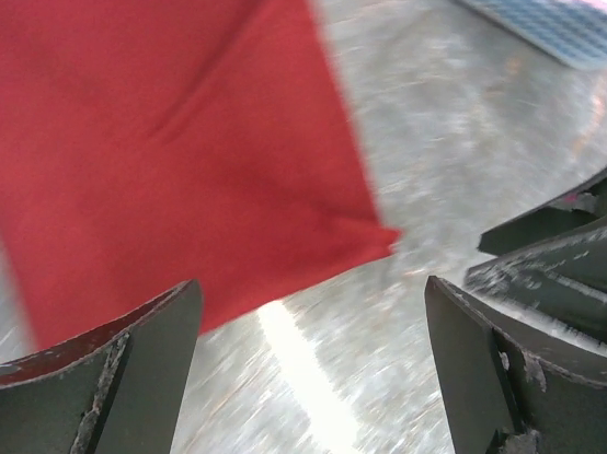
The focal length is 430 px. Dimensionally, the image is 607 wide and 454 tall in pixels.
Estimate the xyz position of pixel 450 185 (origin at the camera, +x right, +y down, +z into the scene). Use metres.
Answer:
(0.118, -0.033, 0.342)

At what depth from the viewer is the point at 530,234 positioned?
0.848 ft

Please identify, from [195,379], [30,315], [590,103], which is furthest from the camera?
[590,103]

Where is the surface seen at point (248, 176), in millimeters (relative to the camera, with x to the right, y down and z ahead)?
(-36, -32, 281)

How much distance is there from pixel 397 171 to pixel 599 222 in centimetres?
15.9

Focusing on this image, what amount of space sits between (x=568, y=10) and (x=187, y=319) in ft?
1.20

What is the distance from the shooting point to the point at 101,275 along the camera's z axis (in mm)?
242

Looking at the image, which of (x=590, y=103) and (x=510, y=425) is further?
(x=590, y=103)

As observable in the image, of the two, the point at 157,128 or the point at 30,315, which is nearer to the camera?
the point at 30,315

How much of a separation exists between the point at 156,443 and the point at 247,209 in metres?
0.18

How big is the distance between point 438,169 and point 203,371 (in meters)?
0.23

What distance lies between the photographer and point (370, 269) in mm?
307

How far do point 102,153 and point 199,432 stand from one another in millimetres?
174

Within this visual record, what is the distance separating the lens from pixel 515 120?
0.38 m

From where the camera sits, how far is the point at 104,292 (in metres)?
0.24

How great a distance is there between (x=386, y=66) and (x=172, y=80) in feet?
0.54

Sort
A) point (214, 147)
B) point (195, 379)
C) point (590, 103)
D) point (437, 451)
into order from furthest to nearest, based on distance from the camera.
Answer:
point (590, 103) > point (437, 451) > point (214, 147) > point (195, 379)

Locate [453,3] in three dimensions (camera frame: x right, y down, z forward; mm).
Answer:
(131, -195, 372)

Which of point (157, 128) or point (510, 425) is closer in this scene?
point (510, 425)

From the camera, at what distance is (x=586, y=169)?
15.79 inches

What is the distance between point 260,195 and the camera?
0.922 ft

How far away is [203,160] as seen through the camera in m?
0.27

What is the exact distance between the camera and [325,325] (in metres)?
0.29
